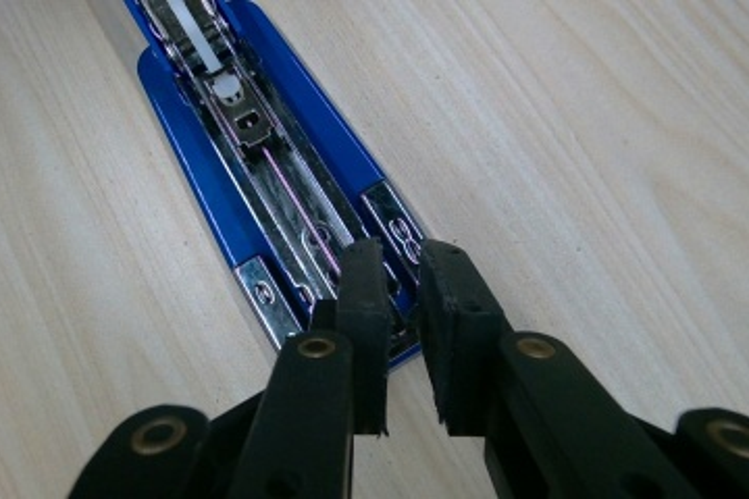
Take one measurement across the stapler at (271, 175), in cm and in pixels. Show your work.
True span ~ 5.3 cm
Edge pixels: (204, 214), (351, 131)
Span in pixels = sqrt((351 - 204)**2 + (214 - 131)**2) = 169 px
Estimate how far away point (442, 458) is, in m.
0.136
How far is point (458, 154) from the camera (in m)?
0.153
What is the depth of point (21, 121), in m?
0.161
